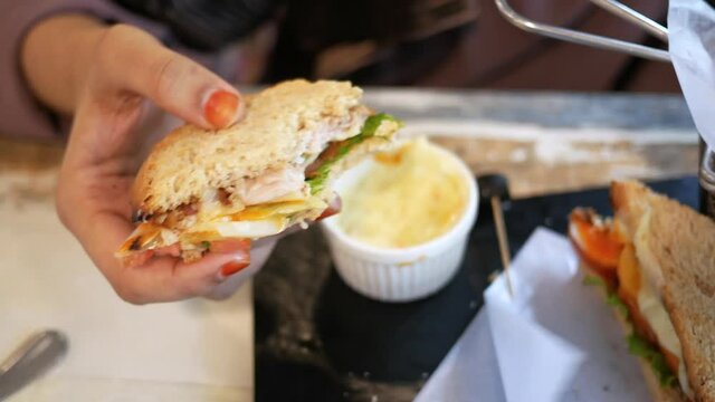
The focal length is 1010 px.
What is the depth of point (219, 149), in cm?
36.9
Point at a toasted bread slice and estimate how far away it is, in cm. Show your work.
Pixel: (248, 142)
Edges: (132, 198), (360, 95)
Size in the image = sqrt((360 - 132)**2 + (198 - 95)**2) = 250 px
True size ~ 9.2 cm
Depth = focal length * true size / size in the image = 1010 * 9.2 / 250 = 37.2 cm
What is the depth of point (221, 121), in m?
0.377
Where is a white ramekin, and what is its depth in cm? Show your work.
Pixel: (401, 261)
Edges: (336, 268), (470, 229)
Size in the image = sqrt((470 - 336)**2 + (268 - 229)**2) = 140 px
True size ~ 5.8 cm
Depth = focal length * true size / size in the image = 1010 * 5.8 / 140 = 41.8 cm
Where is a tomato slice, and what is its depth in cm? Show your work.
Pixel: (596, 242)
Edges: (575, 210), (616, 279)
Size in the image = sqrt((616 - 575)**2 + (279 - 210)**2) = 80 px
True size ~ 3.4 cm
Depth = focal length * true size / size in the image = 1010 * 3.4 / 80 = 42.9 cm
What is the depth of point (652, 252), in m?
0.404
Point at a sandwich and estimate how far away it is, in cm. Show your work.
Pixel: (250, 171)
Edges: (116, 251), (389, 115)
Size in the image = sqrt((389 - 116)**2 + (251 - 115)**2) = 305 px
True size ~ 11.0 cm
Depth = focal length * true size / size in the image = 1010 * 11.0 / 305 = 36.4 cm
